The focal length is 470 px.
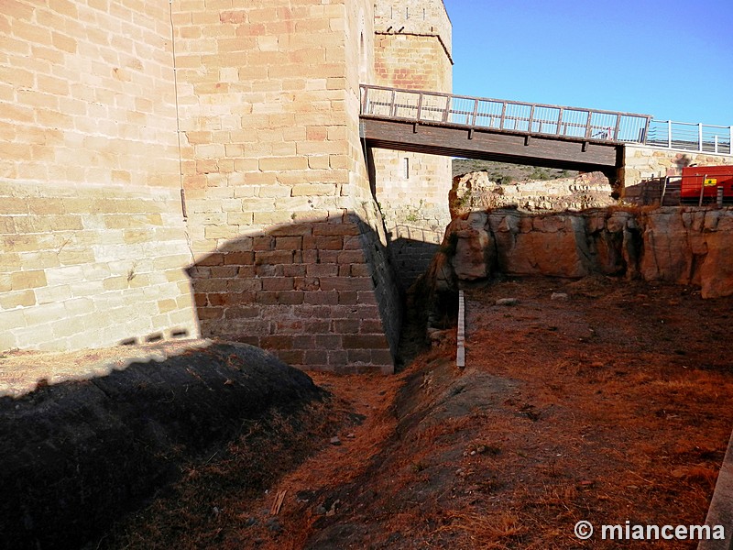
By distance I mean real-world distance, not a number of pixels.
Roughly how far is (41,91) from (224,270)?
169 inches

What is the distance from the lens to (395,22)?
19219 mm

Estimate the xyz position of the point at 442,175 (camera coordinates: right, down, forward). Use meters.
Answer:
(3.35, -4.41, 20.70)

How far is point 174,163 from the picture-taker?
9.64 metres

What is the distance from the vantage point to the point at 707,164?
14078 mm

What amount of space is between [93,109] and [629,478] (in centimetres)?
919

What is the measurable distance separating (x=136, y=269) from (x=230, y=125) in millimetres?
3435

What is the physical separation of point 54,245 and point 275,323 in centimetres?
406

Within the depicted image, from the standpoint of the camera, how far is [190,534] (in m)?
4.04

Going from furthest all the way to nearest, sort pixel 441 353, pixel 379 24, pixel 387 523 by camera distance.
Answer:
1. pixel 379 24
2. pixel 441 353
3. pixel 387 523

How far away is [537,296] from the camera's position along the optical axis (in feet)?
36.9

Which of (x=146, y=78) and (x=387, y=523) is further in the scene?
(x=146, y=78)

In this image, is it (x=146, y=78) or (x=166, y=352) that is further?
(x=146, y=78)

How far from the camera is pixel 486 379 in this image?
614 centimetres

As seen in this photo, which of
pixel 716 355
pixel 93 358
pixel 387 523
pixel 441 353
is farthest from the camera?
pixel 441 353

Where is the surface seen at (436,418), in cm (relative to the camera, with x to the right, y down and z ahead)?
(80, 163, 530)

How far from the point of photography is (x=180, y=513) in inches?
161

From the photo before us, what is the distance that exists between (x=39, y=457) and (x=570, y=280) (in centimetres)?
1140

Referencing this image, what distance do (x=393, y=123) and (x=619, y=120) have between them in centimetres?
685

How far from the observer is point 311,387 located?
7141mm

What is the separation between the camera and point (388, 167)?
20.1m

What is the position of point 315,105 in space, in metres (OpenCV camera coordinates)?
(-1.02, -3.39, 9.35)
